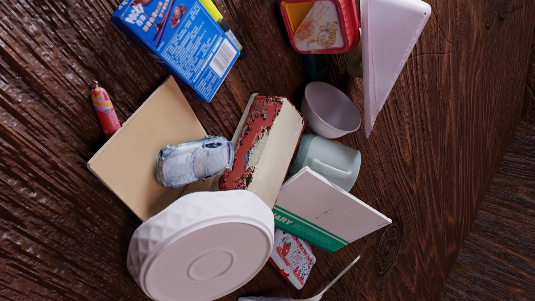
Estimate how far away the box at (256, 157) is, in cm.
58.3
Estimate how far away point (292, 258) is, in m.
0.751
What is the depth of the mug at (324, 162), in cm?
65.2
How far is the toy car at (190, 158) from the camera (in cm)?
50.2
